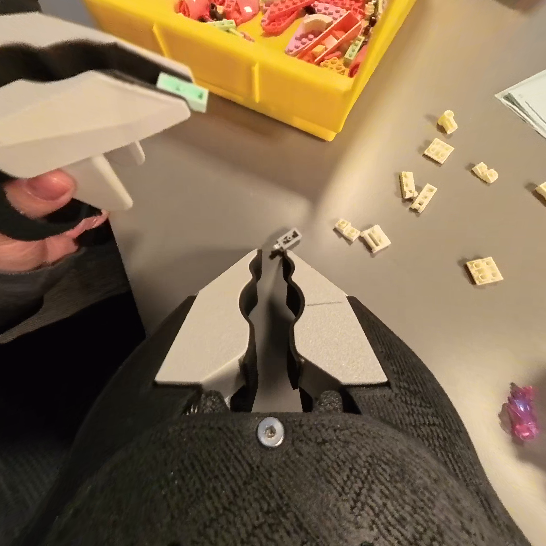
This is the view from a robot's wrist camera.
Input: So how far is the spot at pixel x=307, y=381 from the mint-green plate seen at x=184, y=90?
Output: I'd say 10.6 cm.
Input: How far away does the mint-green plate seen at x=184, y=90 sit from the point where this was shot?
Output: Depth: 8.0 cm.
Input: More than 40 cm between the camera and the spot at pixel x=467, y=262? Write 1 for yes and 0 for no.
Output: 0
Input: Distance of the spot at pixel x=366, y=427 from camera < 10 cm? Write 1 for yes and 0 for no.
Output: 1
